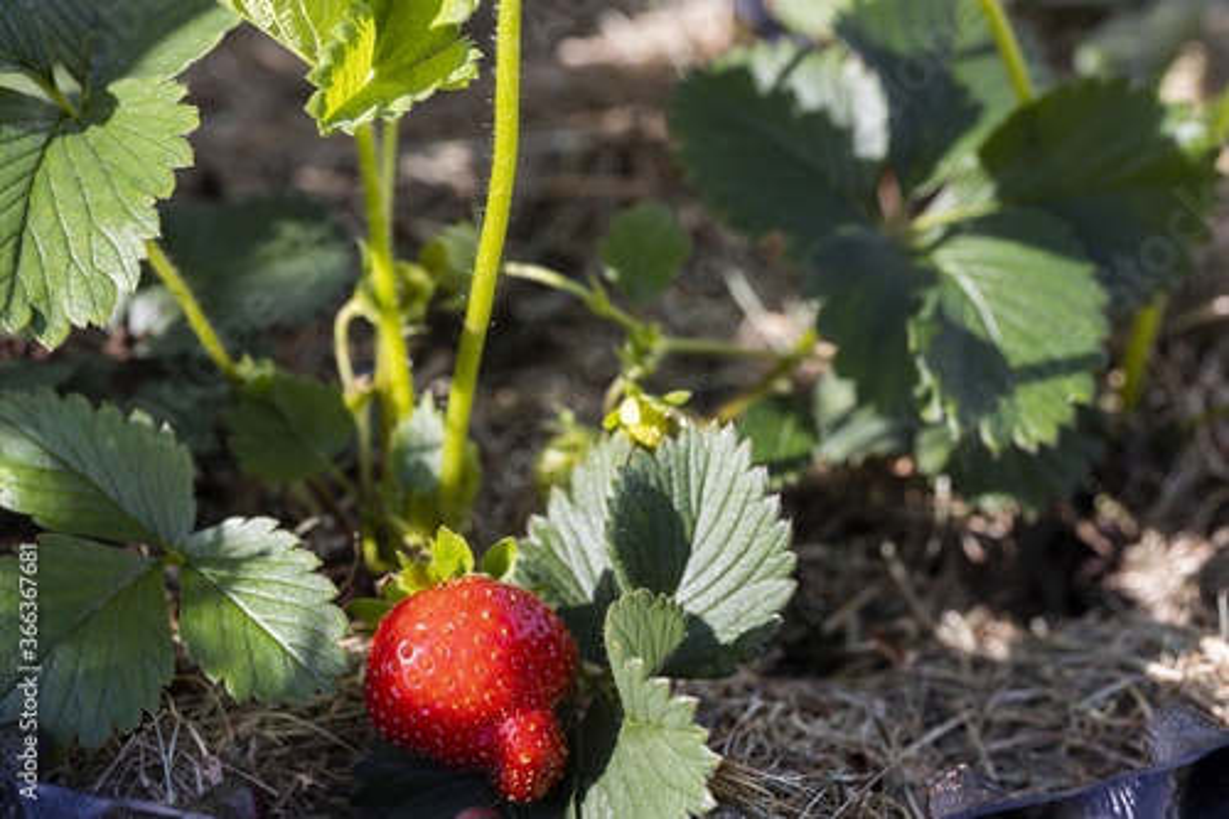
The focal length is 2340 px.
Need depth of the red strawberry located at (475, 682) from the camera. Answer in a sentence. The distance between the lens and the red strawberry located at (475, 682) is 38.6 centimetres.
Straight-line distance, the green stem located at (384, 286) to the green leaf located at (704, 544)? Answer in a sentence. The vector from the green stem located at (384, 286) to the green leaf located at (704, 544) has a length of 8.0 centimetres.
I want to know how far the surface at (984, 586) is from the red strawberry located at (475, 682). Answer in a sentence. The surface at (984, 586) and the red strawberry located at (475, 682) sit about 17.1 centimetres from each other.
